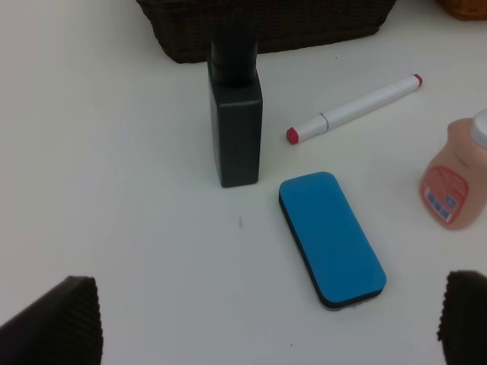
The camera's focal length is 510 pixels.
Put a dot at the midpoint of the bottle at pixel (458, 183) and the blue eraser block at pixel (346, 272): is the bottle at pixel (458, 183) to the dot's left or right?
right
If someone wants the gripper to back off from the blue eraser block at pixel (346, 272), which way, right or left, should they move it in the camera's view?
left
